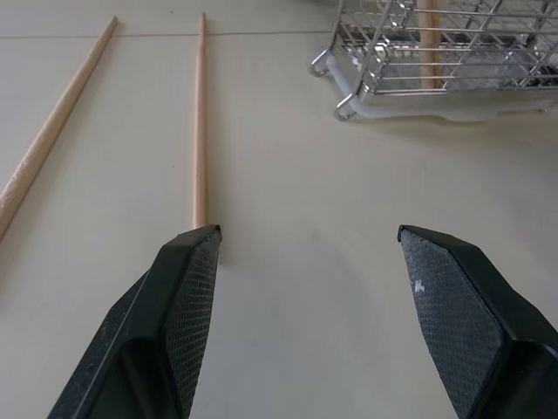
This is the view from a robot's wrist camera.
Query: Please tell me whether the spot at pixel (338, 129) or the spot at pixel (452, 248) is farther from the camera.
Result: The spot at pixel (338, 129)
Query: Is the spot at pixel (190, 403) farther from the camera than the spot at pixel (335, 132)? True or false?
Result: False
Query: distance the spot at pixel (452, 248) and the spot at pixel (424, 157)
I need it in cm.
Result: Roughly 18.4 centimetres
Query: distance camera the spot at pixel (235, 87)
I need it in cm.
Result: Roughly 25.5 centimetres
Query: what is distance between the spot at pixel (335, 132) and the spot at pixel (190, 403)
I need it in cm.
Result: Roughly 20.4 centimetres
Query: how far between the spot at pixel (417, 251) and the spot at pixel (235, 87)
I need it in cm.
Result: Roughly 20.4 centimetres
Query: Say the depth of the spot at pixel (417, 251). I need it in cm.
Result: Roughly 9.2 centimetres
